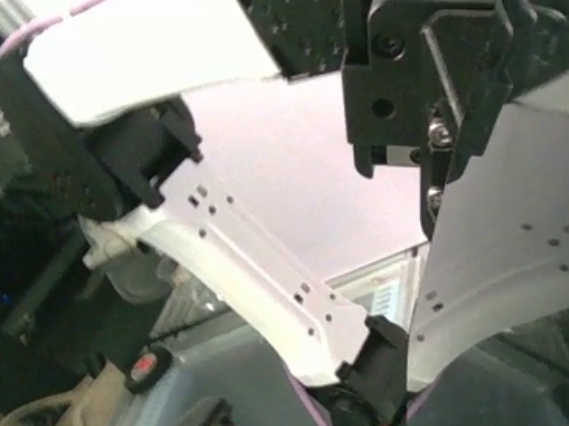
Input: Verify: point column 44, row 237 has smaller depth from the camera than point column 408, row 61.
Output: no
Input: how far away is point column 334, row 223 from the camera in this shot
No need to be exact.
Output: about 87 centimeters
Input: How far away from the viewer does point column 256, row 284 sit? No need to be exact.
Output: about 49 centimeters
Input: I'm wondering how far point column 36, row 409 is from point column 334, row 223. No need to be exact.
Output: about 88 centimeters
